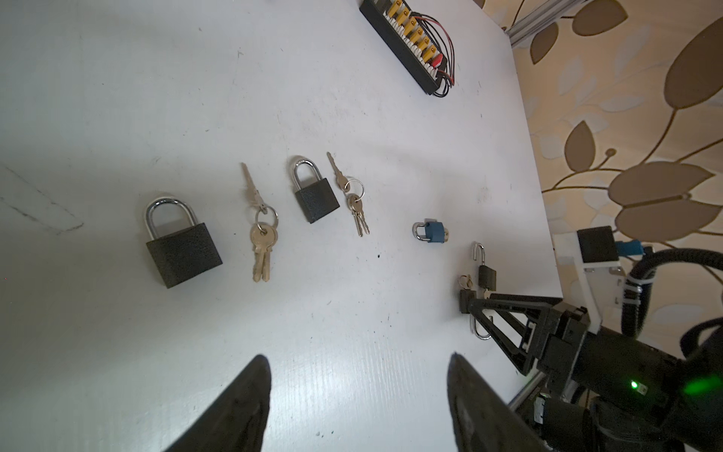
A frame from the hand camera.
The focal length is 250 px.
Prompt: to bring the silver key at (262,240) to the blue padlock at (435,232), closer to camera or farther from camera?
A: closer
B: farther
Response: B

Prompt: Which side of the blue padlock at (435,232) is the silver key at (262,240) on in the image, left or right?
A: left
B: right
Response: A

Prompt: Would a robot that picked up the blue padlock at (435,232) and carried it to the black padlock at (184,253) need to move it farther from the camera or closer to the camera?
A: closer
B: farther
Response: A

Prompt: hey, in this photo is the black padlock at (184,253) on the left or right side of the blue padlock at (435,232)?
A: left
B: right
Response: A

